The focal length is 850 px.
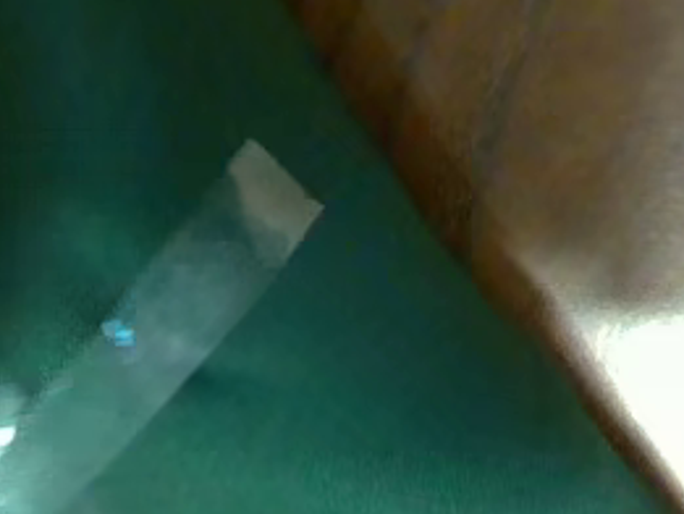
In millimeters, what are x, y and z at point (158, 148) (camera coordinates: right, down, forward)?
(-25, -15, 116)

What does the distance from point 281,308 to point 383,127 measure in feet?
0.10

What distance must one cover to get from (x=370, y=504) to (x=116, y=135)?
0.06m

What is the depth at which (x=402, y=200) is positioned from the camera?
114mm

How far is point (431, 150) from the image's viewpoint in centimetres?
12.0

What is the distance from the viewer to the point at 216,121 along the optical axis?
0.12 meters

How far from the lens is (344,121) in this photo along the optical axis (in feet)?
0.37

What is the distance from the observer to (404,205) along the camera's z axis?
0.375ft

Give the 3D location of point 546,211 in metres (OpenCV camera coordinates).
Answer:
(0.028, -0.006, 0.119)

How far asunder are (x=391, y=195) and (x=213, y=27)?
3.3 cm

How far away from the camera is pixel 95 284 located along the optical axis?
0.12 m

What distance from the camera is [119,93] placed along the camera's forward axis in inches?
4.54

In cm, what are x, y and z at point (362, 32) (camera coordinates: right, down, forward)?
(0.3, -3.1, 11.7)

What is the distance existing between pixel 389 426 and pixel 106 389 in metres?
0.04

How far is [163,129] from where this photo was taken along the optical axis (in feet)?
0.38

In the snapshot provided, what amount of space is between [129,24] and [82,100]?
12 mm

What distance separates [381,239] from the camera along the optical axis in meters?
0.12

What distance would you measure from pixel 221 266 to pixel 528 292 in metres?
0.04
